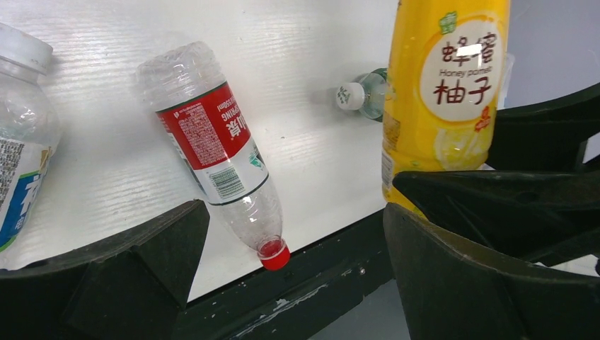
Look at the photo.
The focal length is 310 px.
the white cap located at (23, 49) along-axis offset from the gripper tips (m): 0.09
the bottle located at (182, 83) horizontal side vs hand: left
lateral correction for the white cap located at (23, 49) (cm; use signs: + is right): -16
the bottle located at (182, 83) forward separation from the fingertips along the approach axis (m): 0.11
